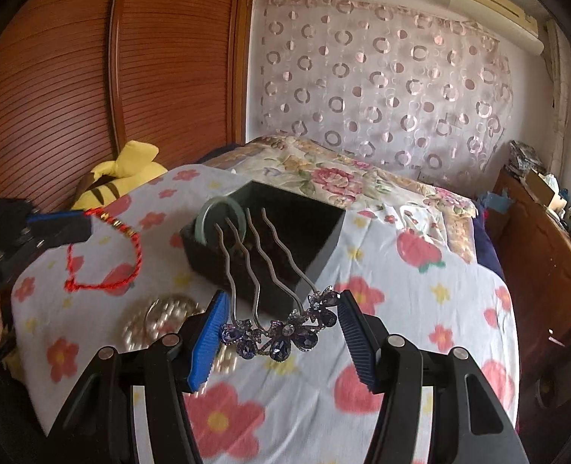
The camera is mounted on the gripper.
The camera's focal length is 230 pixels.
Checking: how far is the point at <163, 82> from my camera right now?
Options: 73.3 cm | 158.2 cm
73.3 cm
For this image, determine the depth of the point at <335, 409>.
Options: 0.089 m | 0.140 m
0.140 m
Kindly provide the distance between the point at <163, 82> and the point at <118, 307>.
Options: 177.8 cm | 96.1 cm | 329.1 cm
96.1 cm
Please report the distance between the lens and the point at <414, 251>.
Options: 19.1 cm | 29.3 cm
29.3 cm
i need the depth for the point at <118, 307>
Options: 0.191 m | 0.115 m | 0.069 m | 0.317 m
0.191 m
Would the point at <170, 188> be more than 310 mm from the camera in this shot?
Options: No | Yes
Yes
